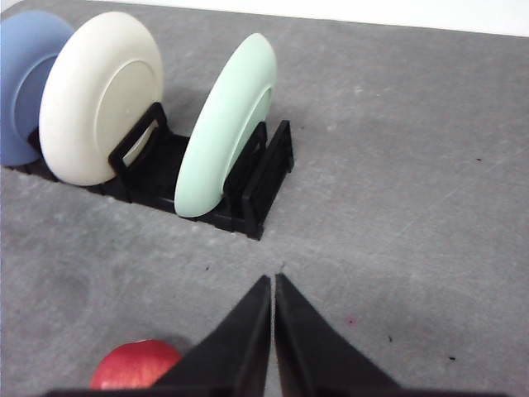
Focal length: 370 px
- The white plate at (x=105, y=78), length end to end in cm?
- 18.2cm
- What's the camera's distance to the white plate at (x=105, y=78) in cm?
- 37.4cm
